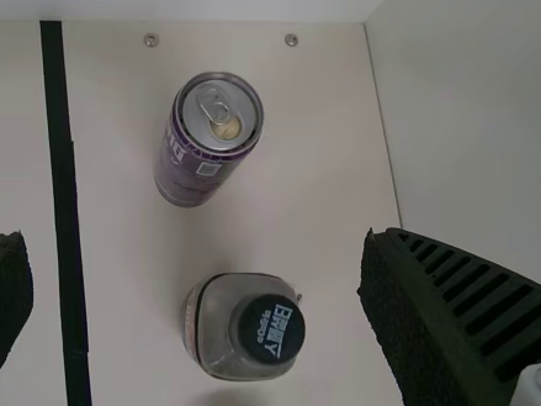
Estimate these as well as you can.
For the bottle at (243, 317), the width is 6.4 centimetres.
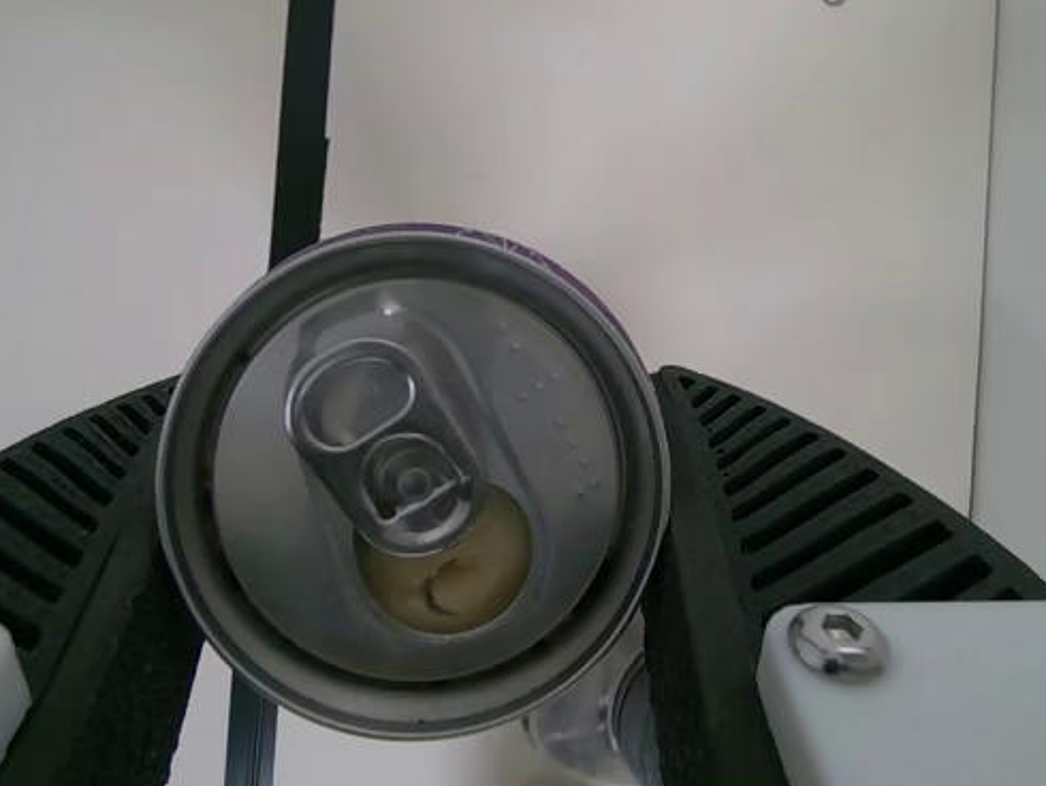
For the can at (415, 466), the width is 5.4 centimetres.
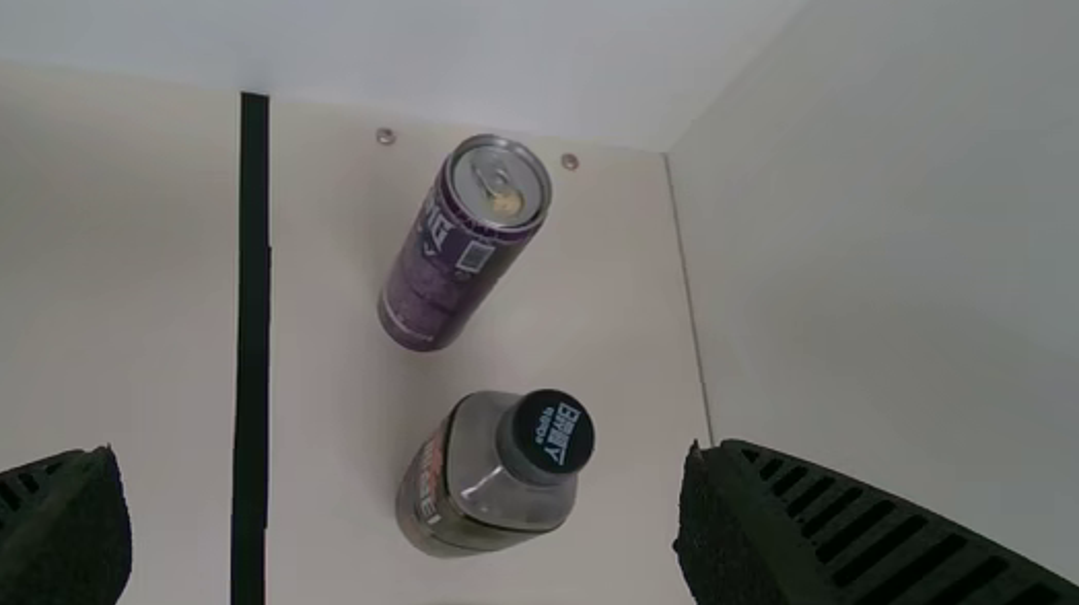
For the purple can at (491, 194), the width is 5.1 centimetres.
